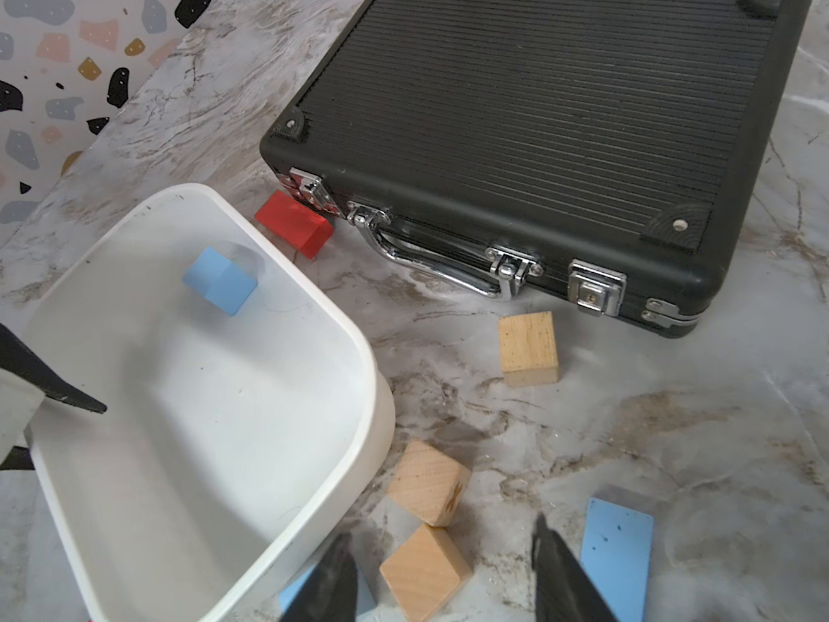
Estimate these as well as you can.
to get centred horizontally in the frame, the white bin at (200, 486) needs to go right.
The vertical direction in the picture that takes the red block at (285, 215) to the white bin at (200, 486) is down.
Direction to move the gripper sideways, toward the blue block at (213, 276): left.
